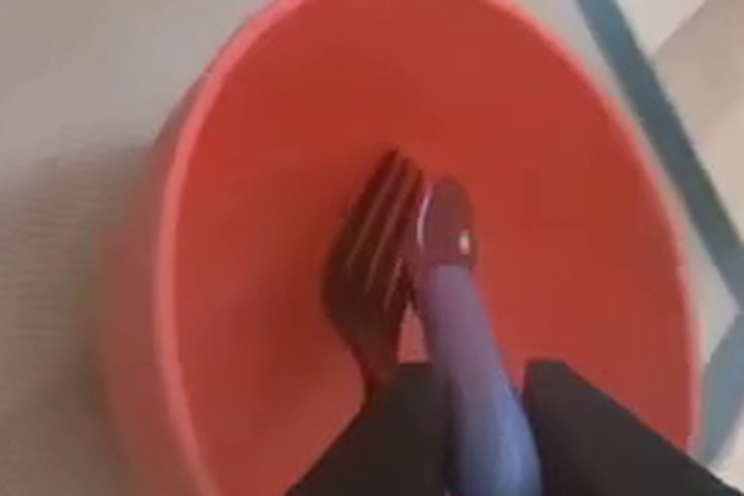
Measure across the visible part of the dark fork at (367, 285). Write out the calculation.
Physical size ≈ 5.4 cm
Edge pixels: (357, 365), (383, 158)
Apparent size = √((383 - 357)² + (365 - 158)²) = 209 px
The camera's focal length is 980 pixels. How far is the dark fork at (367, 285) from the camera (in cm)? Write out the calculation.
Depth = focal length × physical size / apparent size = 980 × 5.4 / 209 = 25.3 cm
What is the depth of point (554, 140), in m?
0.25
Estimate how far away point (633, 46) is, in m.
0.39
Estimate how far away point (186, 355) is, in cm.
22.8
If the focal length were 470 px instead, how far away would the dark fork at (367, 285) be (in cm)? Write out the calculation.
Depth = focal length × physical size / apparent size = 470 × 5.4 / 209 = 12.1 cm
